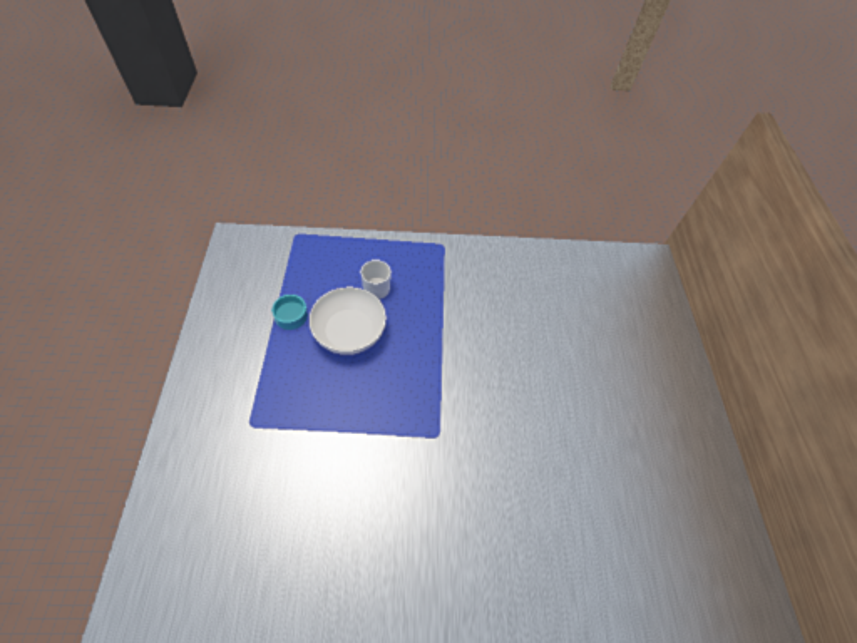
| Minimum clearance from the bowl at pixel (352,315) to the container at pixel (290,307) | 0.6 inches |
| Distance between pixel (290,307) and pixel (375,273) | 5.7 inches |
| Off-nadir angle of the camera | 32 deg |
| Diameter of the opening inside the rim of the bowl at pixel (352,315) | 4.2 inches |
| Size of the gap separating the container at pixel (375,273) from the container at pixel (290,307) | 3.6 inches |
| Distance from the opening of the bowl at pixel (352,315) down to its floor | 1.2 inches |
